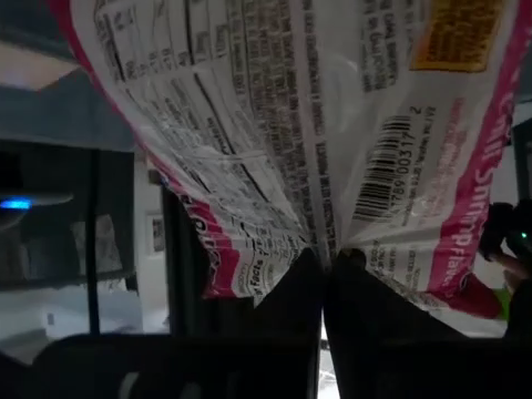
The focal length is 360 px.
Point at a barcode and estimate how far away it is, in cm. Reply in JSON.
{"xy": [381, 173], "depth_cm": 10.1}
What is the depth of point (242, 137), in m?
0.098
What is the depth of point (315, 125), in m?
0.094
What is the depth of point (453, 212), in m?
0.108
